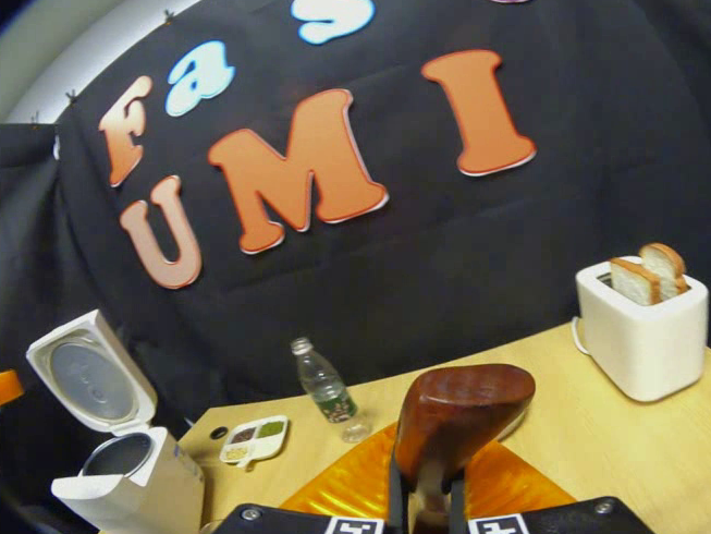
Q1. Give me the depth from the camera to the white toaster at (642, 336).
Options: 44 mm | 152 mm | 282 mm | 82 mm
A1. 282 mm

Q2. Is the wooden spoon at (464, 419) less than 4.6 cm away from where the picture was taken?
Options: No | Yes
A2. No

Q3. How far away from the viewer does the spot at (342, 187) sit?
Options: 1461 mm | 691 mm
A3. 691 mm

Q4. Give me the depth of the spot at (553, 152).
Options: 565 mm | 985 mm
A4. 565 mm

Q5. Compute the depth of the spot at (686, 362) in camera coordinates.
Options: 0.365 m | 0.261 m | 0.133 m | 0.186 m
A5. 0.261 m

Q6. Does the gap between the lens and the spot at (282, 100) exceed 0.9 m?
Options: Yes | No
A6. No

